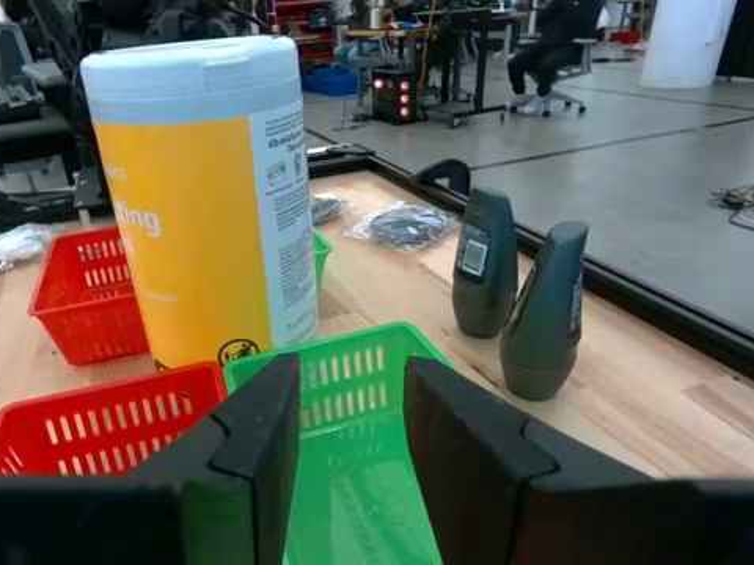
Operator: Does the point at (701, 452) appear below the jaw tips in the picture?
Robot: Yes.
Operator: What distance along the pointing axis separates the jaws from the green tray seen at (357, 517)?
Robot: 98 millimeters.
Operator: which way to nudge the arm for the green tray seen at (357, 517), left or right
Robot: Right.
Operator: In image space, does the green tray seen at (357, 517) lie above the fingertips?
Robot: No.
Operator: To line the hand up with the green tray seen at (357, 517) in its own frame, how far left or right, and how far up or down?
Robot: Right by 15 millimeters, down by 140 millimeters.
